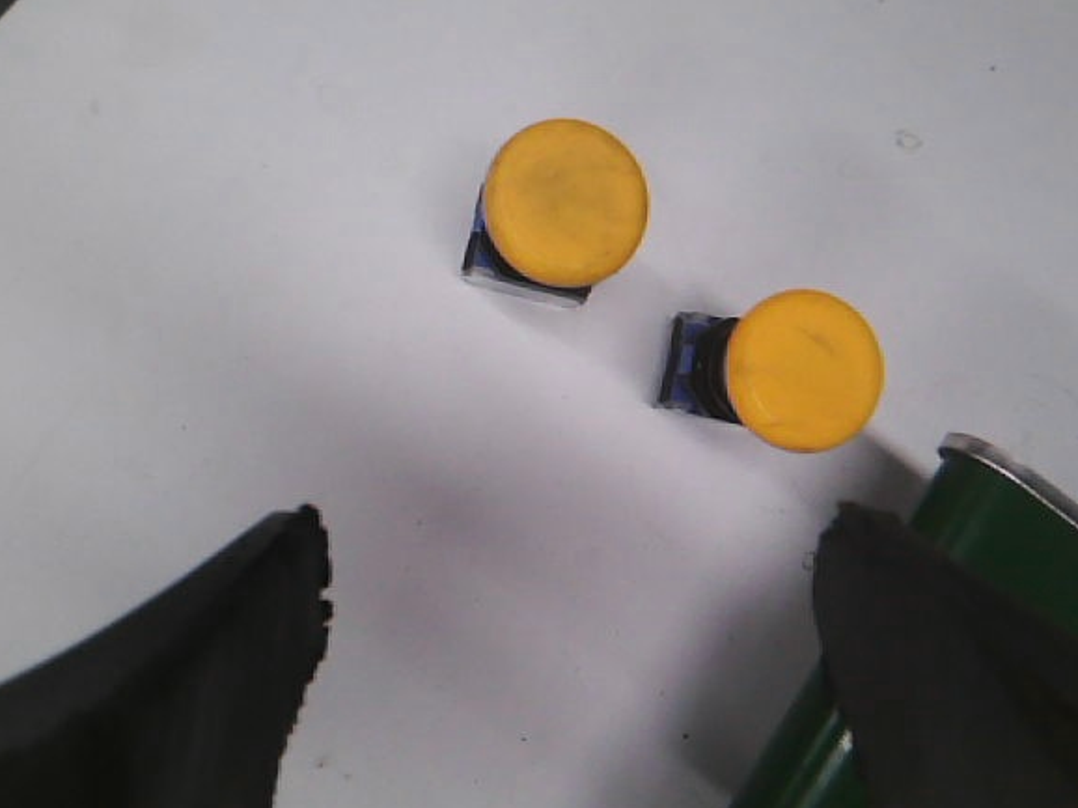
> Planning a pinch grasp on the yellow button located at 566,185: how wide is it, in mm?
That'd be about 37 millimetres.
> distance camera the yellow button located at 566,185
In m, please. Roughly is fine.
It's roughly 0.21 metres from the lens.
